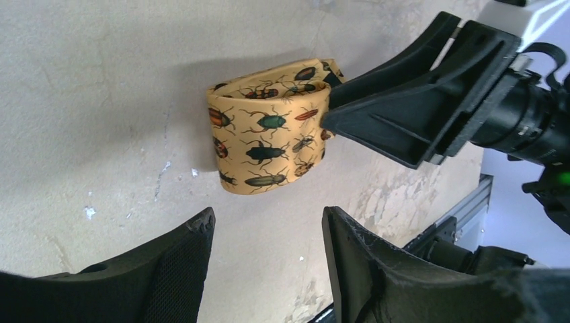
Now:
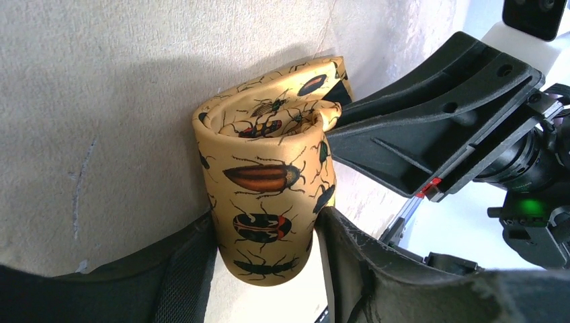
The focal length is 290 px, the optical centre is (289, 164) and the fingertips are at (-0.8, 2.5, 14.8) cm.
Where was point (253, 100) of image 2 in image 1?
[258, 80]
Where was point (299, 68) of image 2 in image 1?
[292, 63]
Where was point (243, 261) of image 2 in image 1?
[254, 177]
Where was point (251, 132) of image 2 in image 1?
[252, 95]
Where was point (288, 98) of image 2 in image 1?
[286, 81]
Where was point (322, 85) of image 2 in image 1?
[314, 75]
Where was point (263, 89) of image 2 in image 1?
[265, 74]
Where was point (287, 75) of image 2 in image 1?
[282, 66]
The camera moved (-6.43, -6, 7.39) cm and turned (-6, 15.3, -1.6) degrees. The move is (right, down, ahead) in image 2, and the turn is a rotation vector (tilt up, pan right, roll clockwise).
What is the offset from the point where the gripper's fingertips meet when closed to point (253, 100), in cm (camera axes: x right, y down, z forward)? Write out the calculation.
Match in image 1: (258, 80)
Lens distortion: small
Without the rotation = (258, 80) rotated by (6, -15.3, 1.6) degrees = (176, 37)
Parallax in x = 176 - 253 = -77 px
Pixels from centre = 176 - 289 = -113 px
Depth = (focal length × move right - pixels from centre × move ahead) / parallax = (290 × (-6.43) - (-113) × 7.39) / (-77) = (-1864.7 - (-835.07)) / (-77) = -1029.63 / (-77) = 13.4 cm
Right of the camera = (x - centre x) × depth / focal length = (253 - 289) × 13.4 / 290 = -1.7 cm
Down from the camera = (y - centre y) × depth / focal length = (100 - 164) × 13.4 / 290 = -3.0 cm
Offset = (right, down, depth) - fingertips = (-1.7, -3.0, 13.4) - (-0.8, 2.5, 14.8) = (-0.9, -5.5, -1.4) cm
Between the fingers? no
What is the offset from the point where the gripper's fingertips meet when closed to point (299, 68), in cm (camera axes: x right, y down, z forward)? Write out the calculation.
Match in image 1: (292, 63)
Lens distortion: small
Without the rotation = (292, 63) rotated by (6, -15.3, 1.6) degrees = (215, 22)
Parallax in x = 215 - 299 = -84 px
Pixels from centre = 215 - 289 = -74 px
Depth = (focal length × move right - pixels from centre × move ahead) / parallax = (290 × (-6.43) - (-74) × 7.39) / (-84) = (-1864.7 - (-546.86)) / (-84) = -1317.84 / (-84) = 15.7 cm
Right of the camera = (x - centre x) × depth / focal length = (299 - 289) × 15.7 / 290 = 0.5 cm
Down from the camera = (y - centre y) × depth / focal length = (68 - 164) × 15.7 / 290 = -5.2 cm
Offset = (right, down, depth) - fingertips = (0.5, -5.2, 15.7) - (-0.8, 2.5, 14.8) = (1.3, -7.7, 0.9) cm
Between the fingers? no
